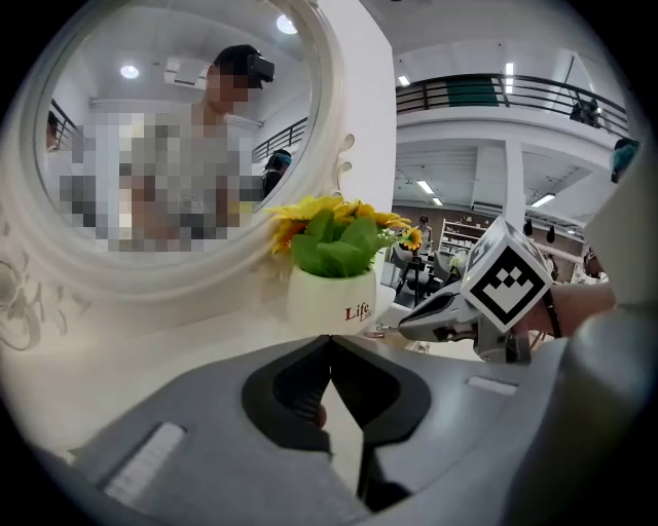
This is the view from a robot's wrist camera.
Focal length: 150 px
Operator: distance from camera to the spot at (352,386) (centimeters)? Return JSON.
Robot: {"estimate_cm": 8.0}
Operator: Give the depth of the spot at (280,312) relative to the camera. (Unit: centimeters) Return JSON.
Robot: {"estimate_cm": 21.8}
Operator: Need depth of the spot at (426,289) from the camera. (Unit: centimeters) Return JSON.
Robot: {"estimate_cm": 193.0}
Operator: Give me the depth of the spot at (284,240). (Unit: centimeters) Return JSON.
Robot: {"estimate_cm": 19.6}
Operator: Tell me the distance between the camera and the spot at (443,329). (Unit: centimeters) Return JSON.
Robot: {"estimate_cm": 15.3}
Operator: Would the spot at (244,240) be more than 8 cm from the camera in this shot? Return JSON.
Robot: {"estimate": true}
